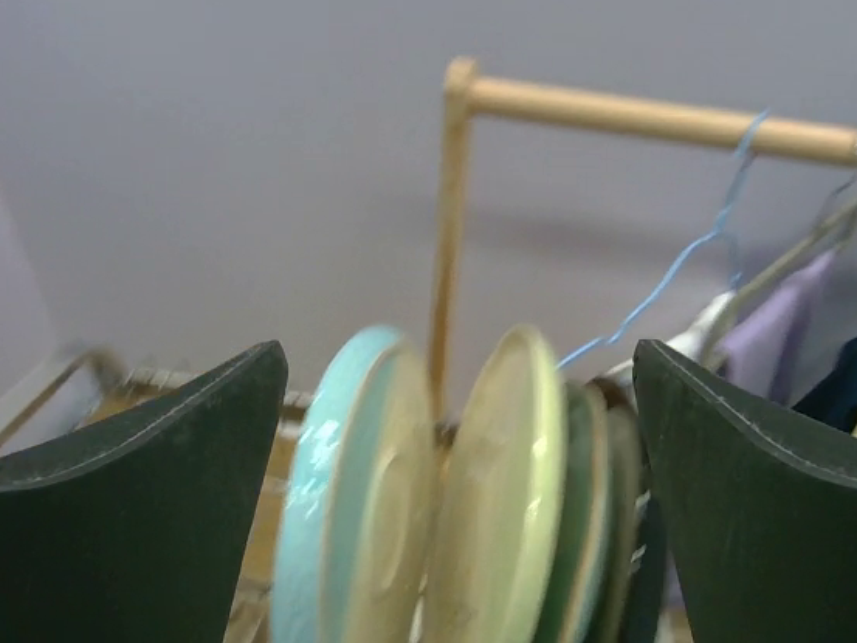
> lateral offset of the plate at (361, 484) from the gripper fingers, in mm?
left by 42 mm
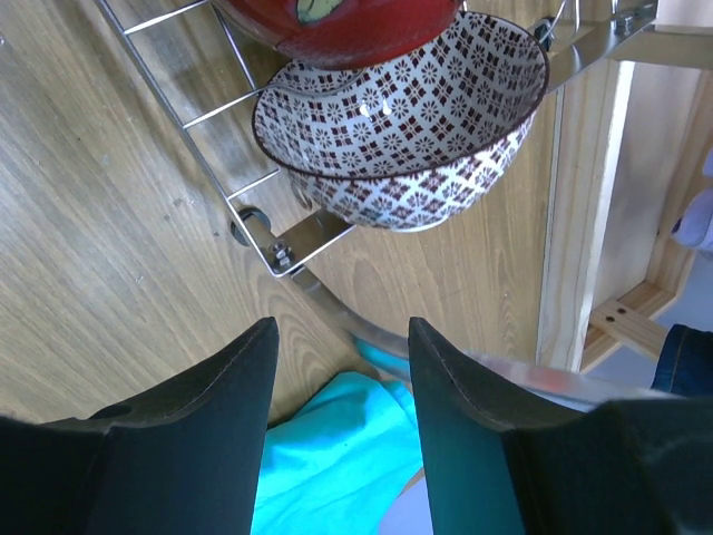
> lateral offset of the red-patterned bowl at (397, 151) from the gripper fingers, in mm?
right by 24 mm
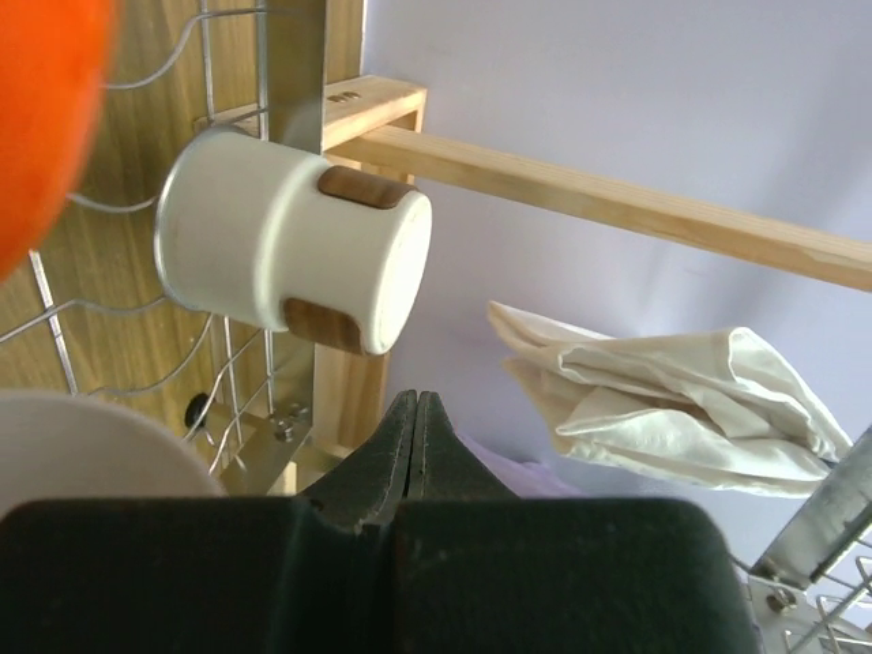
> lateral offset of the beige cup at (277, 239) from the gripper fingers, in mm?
left by 49 mm
